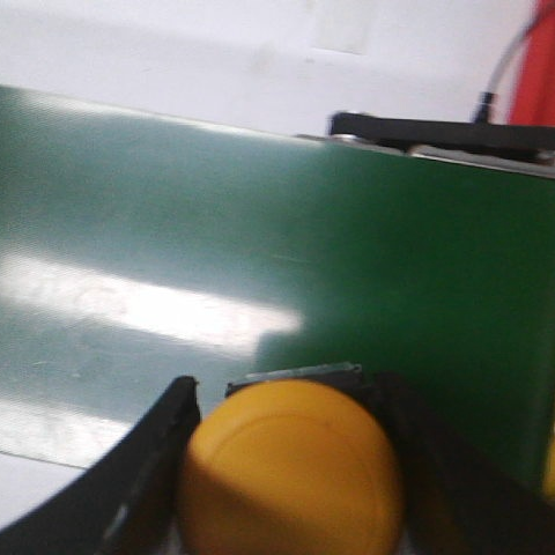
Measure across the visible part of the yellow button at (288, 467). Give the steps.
Physical span ~ 3.4 cm
Edge pixels: (183, 467), (398, 467)
Span in pixels = 398 - 183 = 215 px
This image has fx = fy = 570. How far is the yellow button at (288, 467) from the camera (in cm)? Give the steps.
Depth = focal length * physical span / span in pixels = 570 * 3.4 / 215 = 9.0 cm
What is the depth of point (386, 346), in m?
0.23
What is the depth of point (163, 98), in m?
0.33
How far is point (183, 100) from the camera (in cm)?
32.4
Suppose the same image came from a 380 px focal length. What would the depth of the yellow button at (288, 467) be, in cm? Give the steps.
Depth = focal length * physical span / span in pixels = 380 * 3.4 / 215 = 6.0 cm
